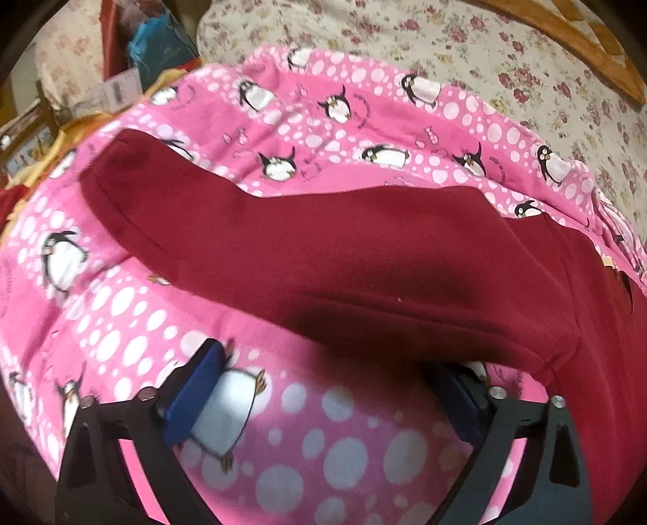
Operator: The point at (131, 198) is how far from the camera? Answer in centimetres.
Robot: 15.5 cm
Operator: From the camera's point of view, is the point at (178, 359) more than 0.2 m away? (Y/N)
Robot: N
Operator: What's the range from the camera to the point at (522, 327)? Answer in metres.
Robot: 0.084 m
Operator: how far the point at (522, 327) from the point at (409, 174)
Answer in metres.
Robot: 0.189 m
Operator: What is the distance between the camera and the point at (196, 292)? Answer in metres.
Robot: 0.129 m
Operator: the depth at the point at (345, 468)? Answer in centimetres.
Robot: 7.3 cm
